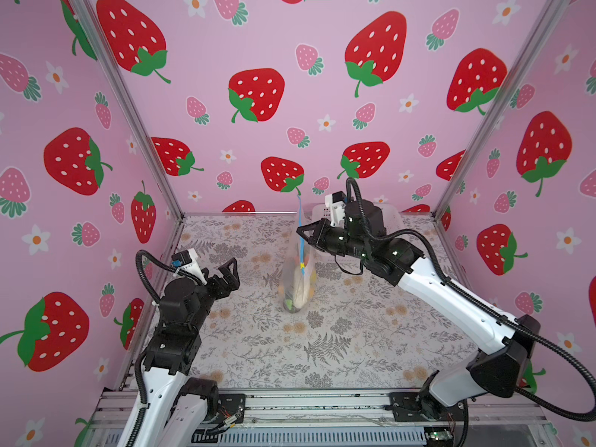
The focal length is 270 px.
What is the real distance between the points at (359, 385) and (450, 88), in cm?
96.6
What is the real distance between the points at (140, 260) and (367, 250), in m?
0.425
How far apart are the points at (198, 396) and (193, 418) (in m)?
0.045
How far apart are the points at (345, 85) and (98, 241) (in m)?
0.873
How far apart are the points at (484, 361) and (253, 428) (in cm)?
59.3
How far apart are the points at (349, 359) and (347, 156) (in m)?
0.736
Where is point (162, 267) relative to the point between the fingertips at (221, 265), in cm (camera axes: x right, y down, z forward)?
-8.2, -0.9, -15.6
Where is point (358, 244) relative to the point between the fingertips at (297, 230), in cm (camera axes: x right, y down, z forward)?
12.5, 3.4, -13.1
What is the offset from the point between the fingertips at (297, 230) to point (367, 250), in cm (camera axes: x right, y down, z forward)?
13.7, 4.6, -15.7
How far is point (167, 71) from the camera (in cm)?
83.1
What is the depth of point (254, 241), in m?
1.144
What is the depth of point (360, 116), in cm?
94.0
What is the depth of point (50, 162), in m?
0.614
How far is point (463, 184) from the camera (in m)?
1.104
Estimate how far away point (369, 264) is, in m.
0.540
